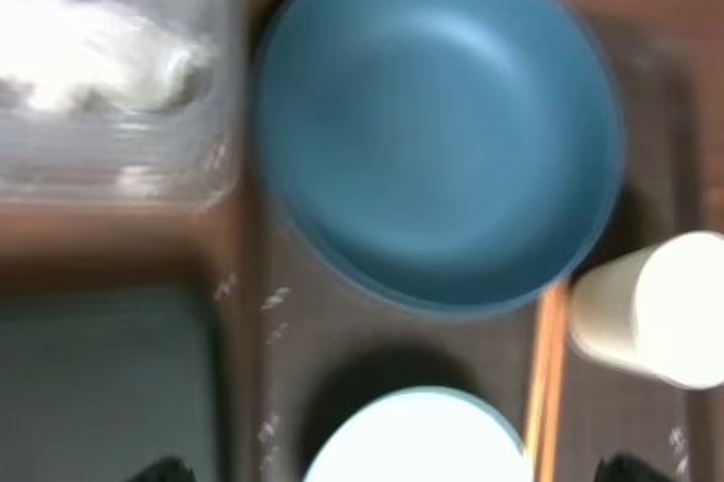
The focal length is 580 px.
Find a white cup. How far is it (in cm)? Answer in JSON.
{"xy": [667, 306], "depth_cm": 28.3}
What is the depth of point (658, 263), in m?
0.283
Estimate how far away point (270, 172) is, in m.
0.288
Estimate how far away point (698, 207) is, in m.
0.398
